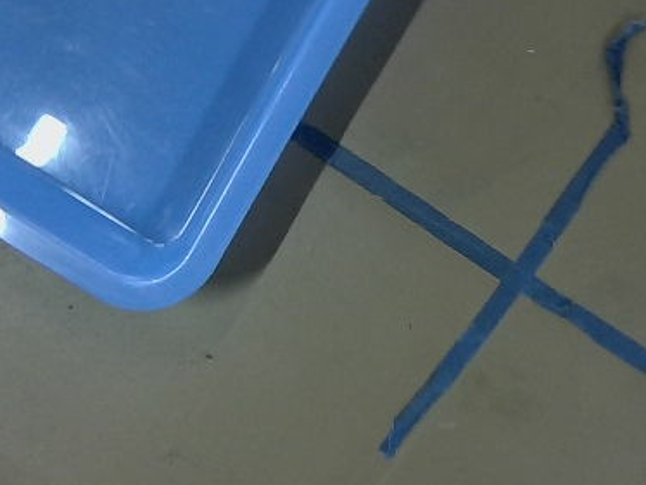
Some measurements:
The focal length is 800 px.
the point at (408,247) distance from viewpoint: 0.349m
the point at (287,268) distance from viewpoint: 0.359m
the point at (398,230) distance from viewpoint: 0.349m
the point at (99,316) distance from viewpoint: 0.378m
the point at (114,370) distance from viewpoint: 0.381m
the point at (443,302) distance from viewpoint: 0.350m
